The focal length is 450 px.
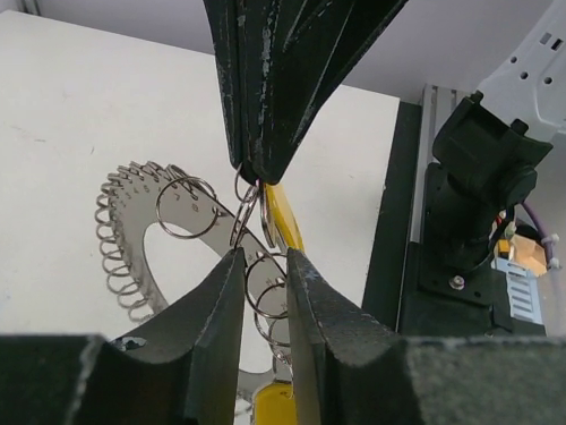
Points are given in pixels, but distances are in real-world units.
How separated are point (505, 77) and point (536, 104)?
3.4cm

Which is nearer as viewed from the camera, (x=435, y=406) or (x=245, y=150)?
(x=435, y=406)

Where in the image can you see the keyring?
(131, 226)

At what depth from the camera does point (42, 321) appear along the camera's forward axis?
0.369 metres

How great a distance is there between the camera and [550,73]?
0.348 meters

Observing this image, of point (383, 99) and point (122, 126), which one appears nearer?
point (122, 126)

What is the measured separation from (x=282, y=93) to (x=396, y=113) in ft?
1.871

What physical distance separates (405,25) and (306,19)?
62.0 cm

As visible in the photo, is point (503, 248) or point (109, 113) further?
point (109, 113)

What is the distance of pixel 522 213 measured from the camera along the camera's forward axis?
0.527 m

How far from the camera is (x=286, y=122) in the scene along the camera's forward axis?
126 millimetres

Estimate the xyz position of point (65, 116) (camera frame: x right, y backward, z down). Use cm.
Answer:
(-28.5, -56.7, -12.6)

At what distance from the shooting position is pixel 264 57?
0.116 m

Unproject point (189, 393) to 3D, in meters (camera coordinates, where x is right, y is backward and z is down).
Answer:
(-0.011, -0.050, 0.020)

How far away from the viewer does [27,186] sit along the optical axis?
0.475 meters

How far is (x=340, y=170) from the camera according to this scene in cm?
54.9

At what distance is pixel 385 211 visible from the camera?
20.19 inches

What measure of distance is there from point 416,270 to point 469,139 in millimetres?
137
